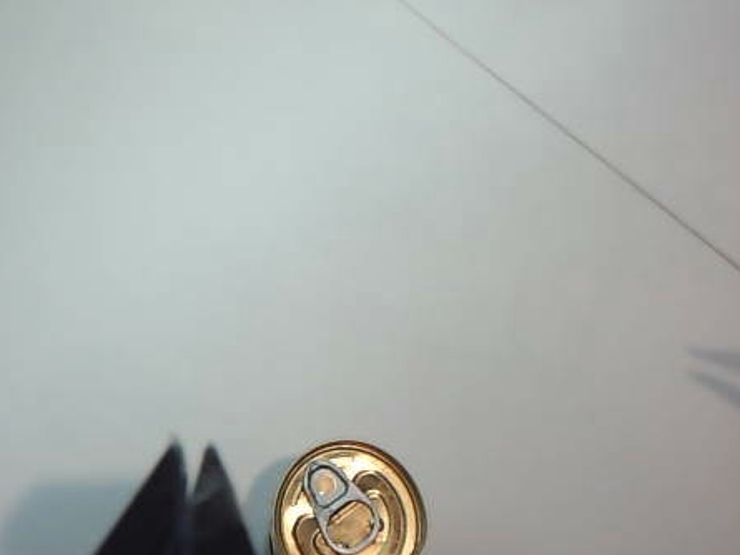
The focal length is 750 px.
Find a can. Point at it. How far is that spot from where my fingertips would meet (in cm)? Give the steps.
Where the fingertips would meet: pixel (189, 477), depth ~ 9.5 cm
Can: pixel (351, 512), depth ~ 26.8 cm
Forward = object depth - fingertip depth = 26.8 - 9.5 = 17.3 cm
Right of the fingertips ~ 4.0 cm
Down from the fingertips ~ 8.2 cm
Total distance = sqrt(forward**2 + right**2 + down**2) = sqrt(17.3**2 + 4.0**2 + 8.2**2) = 19.6 cm
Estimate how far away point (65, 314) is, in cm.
41.2
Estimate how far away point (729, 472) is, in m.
0.385
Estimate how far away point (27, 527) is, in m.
0.356
